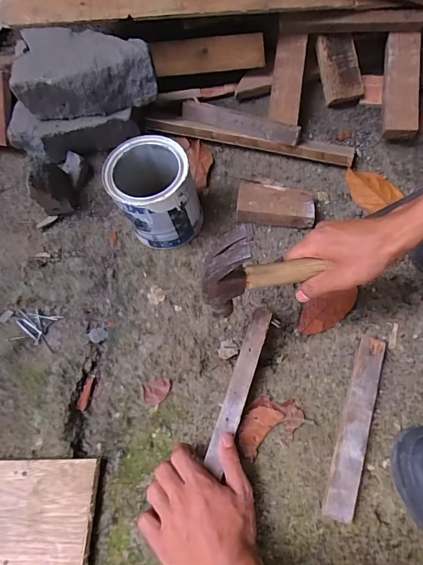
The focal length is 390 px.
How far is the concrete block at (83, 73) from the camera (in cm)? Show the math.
Endpoints: (9, 77), (156, 77)
Real size ≈ 22.5 cm
Size in the image = 156 - 9 = 147 px
Distance from the camera = focal length · real size / size in the image = 390 · 22.5 / 147 = 59.7 cm
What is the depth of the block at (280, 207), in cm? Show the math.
Endpoints: (236, 200), (315, 210)
Real size ≈ 12.3 cm
Size in the image = √((315 - 236)² + (210 - 200)²) = 80 px
Distance from the camera = focal length · real size / size in the image = 390 · 12.3 / 80 = 60.0 cm
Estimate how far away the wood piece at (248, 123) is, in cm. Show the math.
Endpoints: (182, 109), (299, 138)
Real size ≈ 19.9 cm
Size in the image = √((299 - 182)² + (138 - 109)²) = 121 px
Distance from the camera = focal length · real size / size in the image = 390 · 19.9 / 121 = 64.1 cm
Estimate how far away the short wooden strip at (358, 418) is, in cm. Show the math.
Endpoints: (372, 337), (336, 521)
Real size ≈ 22.6 cm
Size in the image = √((372 - 336)² + (521 - 337)²) = 187 px
Distance from the camera = focal length · real size / size in the image = 390 · 22.6 / 187 = 47.1 cm
